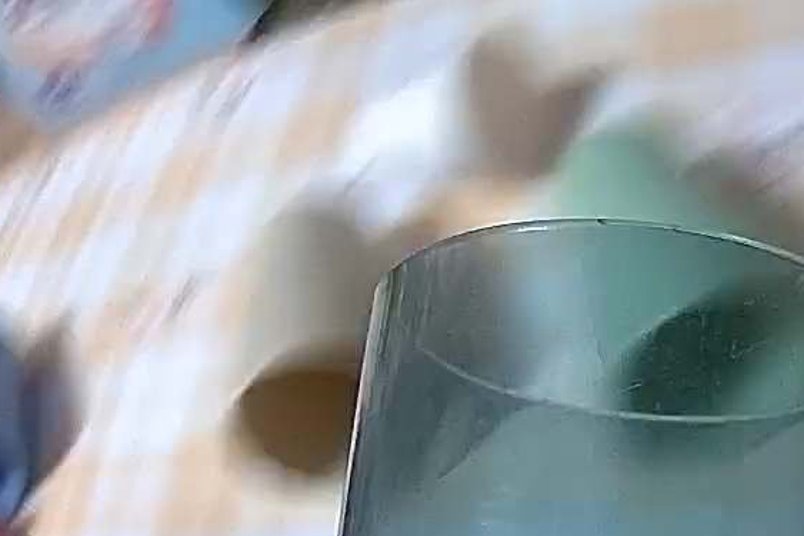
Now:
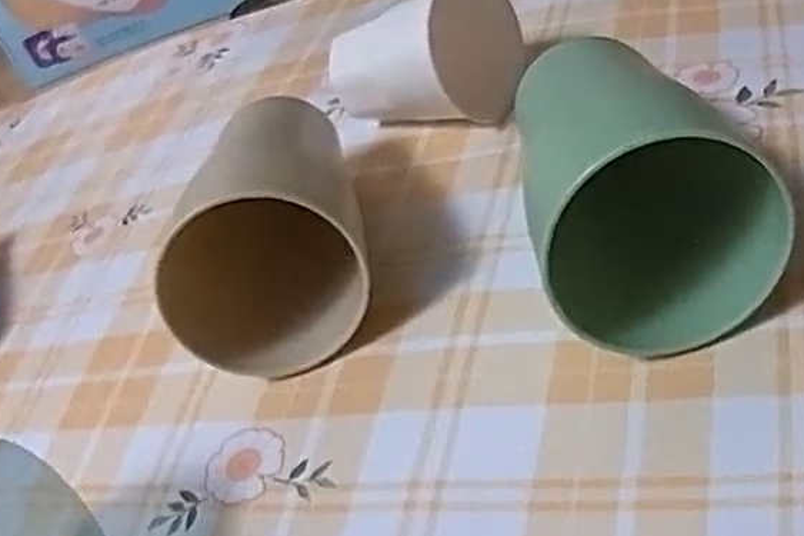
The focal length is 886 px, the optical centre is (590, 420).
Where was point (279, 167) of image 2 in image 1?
[335, 292]
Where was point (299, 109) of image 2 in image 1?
[340, 209]
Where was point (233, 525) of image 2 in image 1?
out of view
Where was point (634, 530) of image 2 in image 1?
out of view
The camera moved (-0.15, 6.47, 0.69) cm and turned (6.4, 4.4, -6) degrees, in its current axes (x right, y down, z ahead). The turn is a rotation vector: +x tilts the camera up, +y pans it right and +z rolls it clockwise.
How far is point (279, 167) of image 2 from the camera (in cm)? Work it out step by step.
Same point in image 1: (335, 292)
Lens distortion: too large to triangulate
Estimated depth ≈ 26.3 cm
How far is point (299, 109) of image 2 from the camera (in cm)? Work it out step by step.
Same point in image 1: (340, 209)
Lens distortion: too large to triangulate
Estimated depth ≈ 31.4 cm
